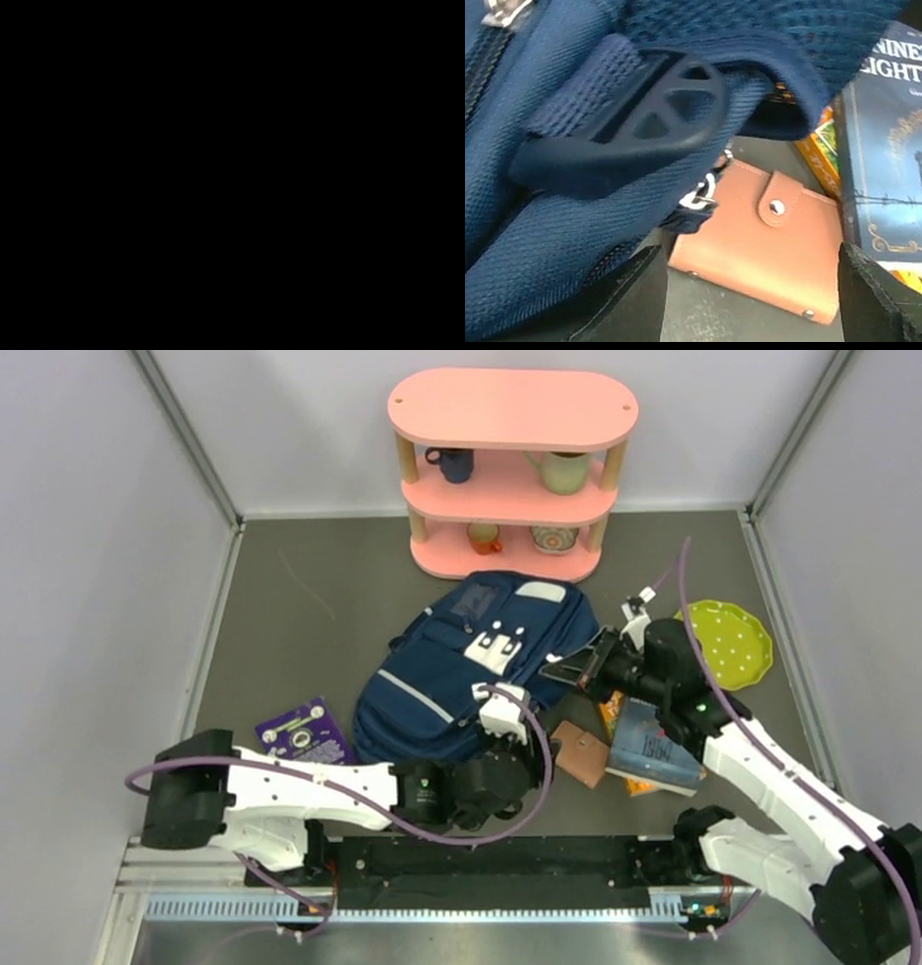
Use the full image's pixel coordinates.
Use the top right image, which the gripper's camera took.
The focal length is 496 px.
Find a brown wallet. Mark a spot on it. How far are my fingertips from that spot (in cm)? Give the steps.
Where the fingertips would meet: at (749, 258), depth: about 14.9 cm
Brown wallet: at (758, 246), depth: about 29.2 cm
Forward = object depth - fingertip depth = 29.2 - 14.9 = 14.3 cm
Right of the fingertips: about 0.7 cm
Down from the fingertips: about 1.1 cm
Distance = sqrt(forward^2 + right^2 + down^2) = sqrt(14.3^2 + 0.7^2 + 1.1^2) = 14.4 cm
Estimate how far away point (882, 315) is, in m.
0.095
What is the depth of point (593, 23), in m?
0.110
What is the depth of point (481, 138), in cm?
10.1
